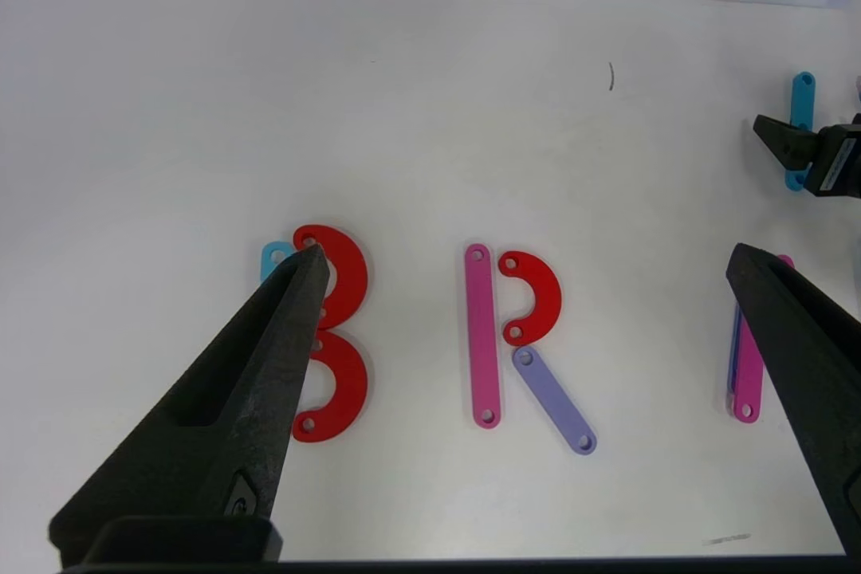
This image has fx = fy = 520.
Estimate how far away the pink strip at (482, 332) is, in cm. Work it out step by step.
Physical size ≈ 13.0 cm
Opposite edges: (478, 244), (487, 428)
Size in the image = √((487 − 478)² + (428 − 244)²) = 184 px
Distance from the camera = focal length × physical size / size in the image = 520 × 13.0 / 184 = 36.7 cm
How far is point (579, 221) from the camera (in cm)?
39.8
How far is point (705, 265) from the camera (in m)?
0.41
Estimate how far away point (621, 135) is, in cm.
42.3
